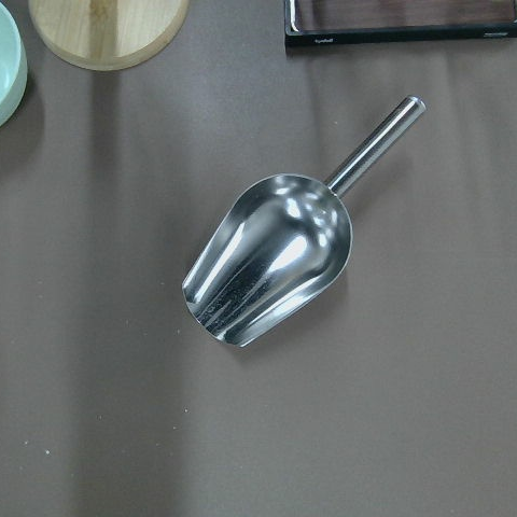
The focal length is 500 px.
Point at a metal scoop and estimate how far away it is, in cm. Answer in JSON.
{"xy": [277, 250], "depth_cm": 39.2}
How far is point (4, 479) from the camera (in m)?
0.403
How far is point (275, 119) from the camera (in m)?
0.433
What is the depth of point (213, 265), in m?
0.400
